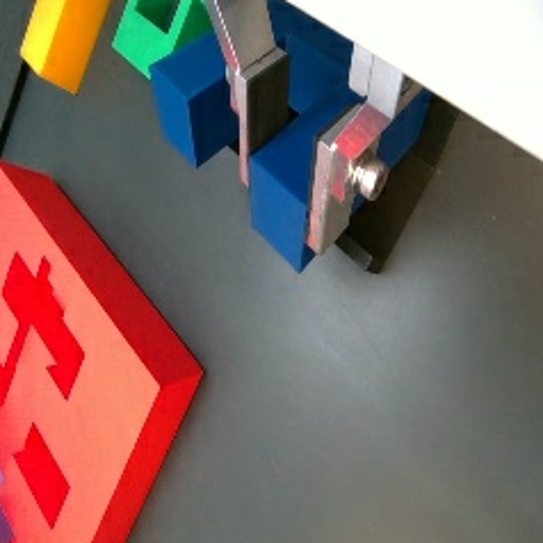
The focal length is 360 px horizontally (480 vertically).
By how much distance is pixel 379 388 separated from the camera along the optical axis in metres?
0.224

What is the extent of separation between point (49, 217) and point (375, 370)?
0.272m

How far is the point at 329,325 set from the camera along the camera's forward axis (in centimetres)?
23.8

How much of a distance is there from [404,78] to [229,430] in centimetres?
22.2

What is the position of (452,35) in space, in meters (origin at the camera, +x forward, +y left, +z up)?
(0.061, -0.031, 0.031)

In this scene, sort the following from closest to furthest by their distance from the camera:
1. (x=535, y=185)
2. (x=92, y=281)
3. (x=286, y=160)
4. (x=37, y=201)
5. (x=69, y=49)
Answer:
(x=286, y=160)
(x=535, y=185)
(x=92, y=281)
(x=37, y=201)
(x=69, y=49)

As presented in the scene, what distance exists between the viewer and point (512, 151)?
7.83 inches

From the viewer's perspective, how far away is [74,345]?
1.013ft

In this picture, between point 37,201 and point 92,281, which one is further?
point 37,201

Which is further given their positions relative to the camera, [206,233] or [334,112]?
[206,233]

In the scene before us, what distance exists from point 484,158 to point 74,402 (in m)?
0.298

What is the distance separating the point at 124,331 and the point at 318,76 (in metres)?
0.178

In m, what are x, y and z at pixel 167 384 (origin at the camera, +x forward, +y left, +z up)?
(0.234, 0.068, -0.056)

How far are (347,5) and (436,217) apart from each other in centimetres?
16.5

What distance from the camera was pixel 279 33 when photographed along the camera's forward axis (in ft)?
0.689

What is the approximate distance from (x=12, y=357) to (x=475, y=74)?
1.163 ft

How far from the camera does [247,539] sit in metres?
0.258

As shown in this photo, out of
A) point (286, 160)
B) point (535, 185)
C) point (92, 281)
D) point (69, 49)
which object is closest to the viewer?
point (286, 160)

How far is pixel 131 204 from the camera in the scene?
12.30 inches

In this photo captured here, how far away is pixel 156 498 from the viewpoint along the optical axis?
29.2 cm

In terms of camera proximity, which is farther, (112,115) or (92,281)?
(112,115)

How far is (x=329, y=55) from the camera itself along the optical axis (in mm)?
197

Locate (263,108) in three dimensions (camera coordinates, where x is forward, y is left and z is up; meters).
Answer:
(0.149, 0.003, 0.051)
